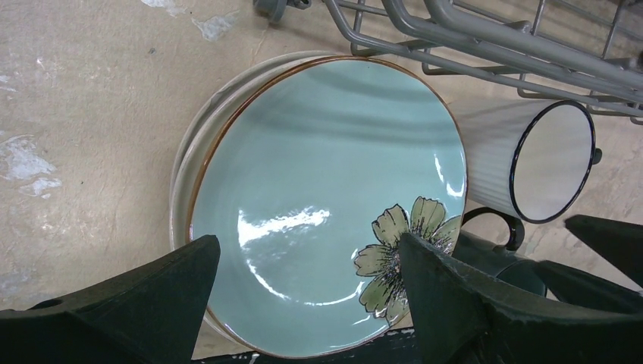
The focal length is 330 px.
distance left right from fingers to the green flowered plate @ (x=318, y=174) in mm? right: 3
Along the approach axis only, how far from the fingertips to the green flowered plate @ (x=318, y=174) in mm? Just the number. 63
